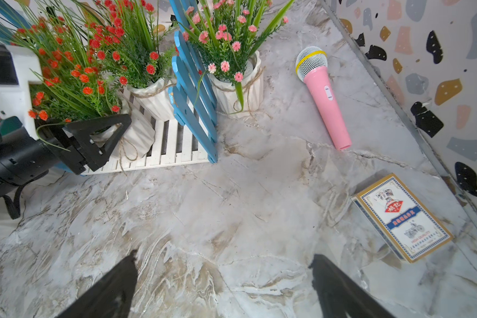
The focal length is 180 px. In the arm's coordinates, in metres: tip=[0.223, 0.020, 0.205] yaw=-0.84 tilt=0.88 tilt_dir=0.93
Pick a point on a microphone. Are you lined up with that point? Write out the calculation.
Microphone: pixel (311, 60)
Spot straight below the gripper: (256, 250)
Offset right in the image ≈ 0.111 m
Offset up in the image ≈ 0.269 m
Image right, in the arm's axes = (cos(yaw), sin(yaw)) = (cos(-0.84), sin(-0.84)) = (0.667, -0.745)
Image up, in the arm's axes = (-sin(yaw), cos(yaw)) = (0.745, 0.667)
Move = offset right * image right + offset up * image up = 0.111 * (0.667, -0.745) + 0.269 * (0.745, 0.667) = (0.274, 0.097) m
New position = tip + move = (0.223, 0.020) + (0.274, 0.097) = (0.497, 0.117) m
Length of the move = sqrt(0.274^2 + 0.097^2) = 0.291 m
Lined up (within 0.02 m)? 0.291 >= 0.02, so no
